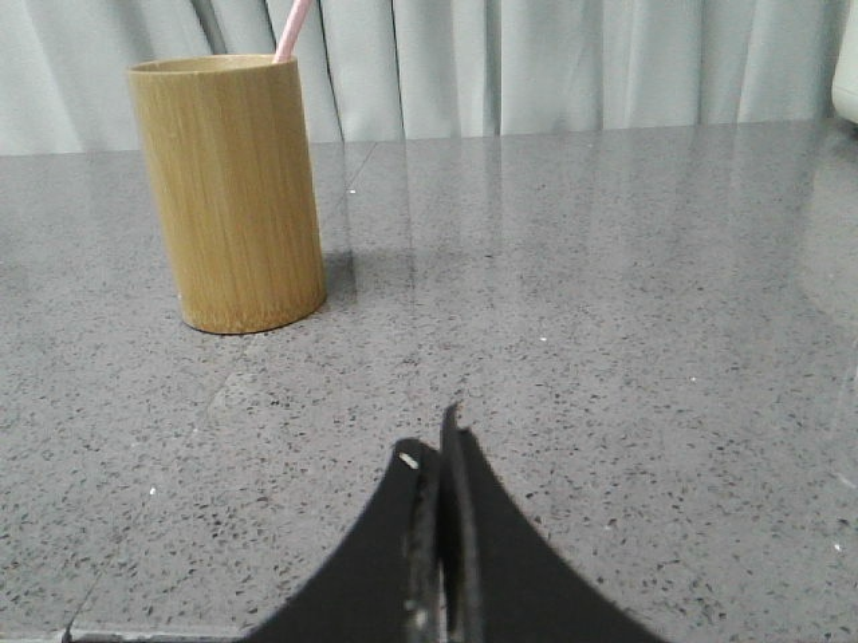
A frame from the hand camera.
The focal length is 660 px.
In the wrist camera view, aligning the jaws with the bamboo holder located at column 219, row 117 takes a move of 9.7 centimetres to the left and 4.6 centimetres up.
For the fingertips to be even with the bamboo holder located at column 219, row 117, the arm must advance 20.9 centimetres.
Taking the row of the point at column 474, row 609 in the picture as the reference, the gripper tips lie above it.
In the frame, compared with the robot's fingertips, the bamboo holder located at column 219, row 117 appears higher.
